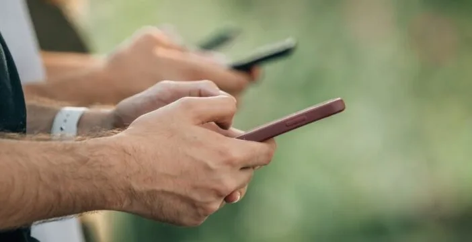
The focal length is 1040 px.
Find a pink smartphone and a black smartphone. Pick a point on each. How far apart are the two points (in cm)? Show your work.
Pink smartphone: pixel (295, 121), depth ≈ 75.6 cm
Black smartphone: pixel (266, 54), depth ≈ 98.6 cm
Gap in the image plane ≈ 6.5 cm
Depth gap = 98.6 − 75.6 = 23.0 cm
Total distance = √(gap in the image plane² + depth gap²) = √(6.5² + 23.0²) = 23.9 cm
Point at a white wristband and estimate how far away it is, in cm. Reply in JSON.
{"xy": [67, 122], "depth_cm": 88.2}
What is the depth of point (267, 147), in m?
0.783
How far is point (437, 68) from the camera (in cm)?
118.7
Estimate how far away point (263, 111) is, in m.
1.282
